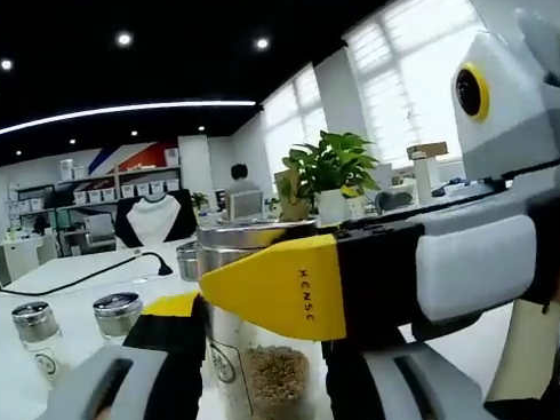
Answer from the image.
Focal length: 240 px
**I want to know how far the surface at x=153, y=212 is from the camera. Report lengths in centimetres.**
Approximately 115.2 centimetres

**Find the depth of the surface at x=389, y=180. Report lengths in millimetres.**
Approximately 1340 millimetres

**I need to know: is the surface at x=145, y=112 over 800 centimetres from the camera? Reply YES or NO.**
NO

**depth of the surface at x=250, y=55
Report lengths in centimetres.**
Approximately 296.2 centimetres

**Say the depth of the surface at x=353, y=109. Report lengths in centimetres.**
Approximately 255.5 centimetres

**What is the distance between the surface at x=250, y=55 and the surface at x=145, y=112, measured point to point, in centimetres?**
Approximately 249.6 centimetres

